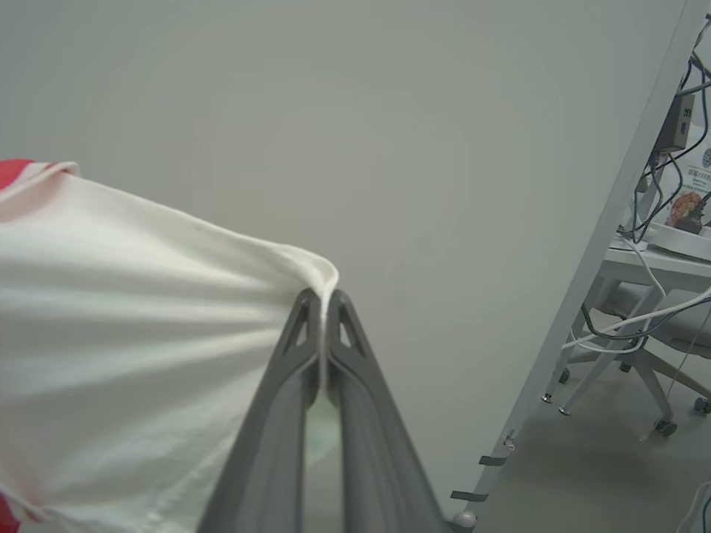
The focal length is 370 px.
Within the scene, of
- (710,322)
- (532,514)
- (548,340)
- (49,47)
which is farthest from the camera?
(710,322)

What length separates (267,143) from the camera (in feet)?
1.472

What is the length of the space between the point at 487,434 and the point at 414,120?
0.491 m

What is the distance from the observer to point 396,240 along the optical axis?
0.503m

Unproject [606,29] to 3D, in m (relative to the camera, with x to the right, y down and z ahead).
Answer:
(0.266, -0.253, 0.406)

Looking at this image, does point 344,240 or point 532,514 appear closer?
point 344,240

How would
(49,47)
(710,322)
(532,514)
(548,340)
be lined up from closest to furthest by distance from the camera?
1. (49,47)
2. (548,340)
3. (532,514)
4. (710,322)

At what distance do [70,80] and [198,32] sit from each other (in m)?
0.176

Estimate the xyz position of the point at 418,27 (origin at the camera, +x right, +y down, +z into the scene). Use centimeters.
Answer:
(7.1, -27.4, 42.0)

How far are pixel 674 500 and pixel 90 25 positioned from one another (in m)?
1.948

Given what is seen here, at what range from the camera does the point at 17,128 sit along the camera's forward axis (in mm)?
412

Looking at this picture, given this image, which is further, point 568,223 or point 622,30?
point 568,223

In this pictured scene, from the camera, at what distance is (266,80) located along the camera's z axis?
1.395 ft

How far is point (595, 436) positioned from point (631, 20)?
157.7cm

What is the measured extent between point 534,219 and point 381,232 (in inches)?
7.79

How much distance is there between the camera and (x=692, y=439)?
1.581m

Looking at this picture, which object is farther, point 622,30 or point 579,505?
point 579,505

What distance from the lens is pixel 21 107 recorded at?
40.5cm

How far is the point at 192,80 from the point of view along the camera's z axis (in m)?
0.418

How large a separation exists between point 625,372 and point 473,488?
1795 mm

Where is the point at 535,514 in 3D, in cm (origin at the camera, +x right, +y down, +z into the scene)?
(53.2, 73.8, 113.1)

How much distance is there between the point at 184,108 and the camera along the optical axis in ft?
1.398

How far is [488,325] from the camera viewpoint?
553mm
